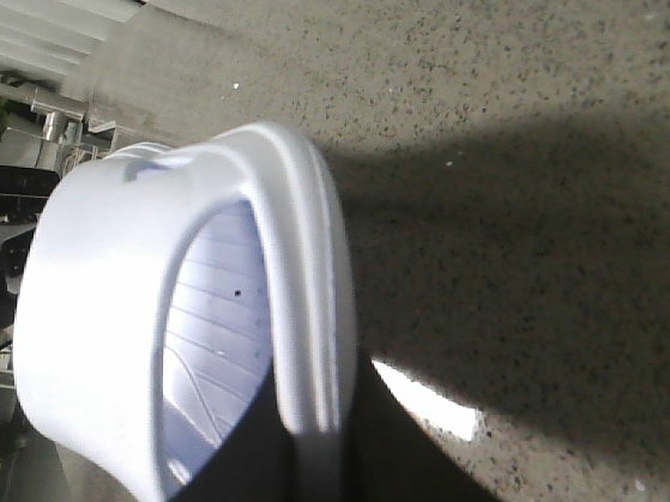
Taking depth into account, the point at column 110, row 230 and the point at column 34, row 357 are 1.5 inches apart.
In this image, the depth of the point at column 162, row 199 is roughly 5.0 inches.
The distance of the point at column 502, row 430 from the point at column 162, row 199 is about 5.8 inches.
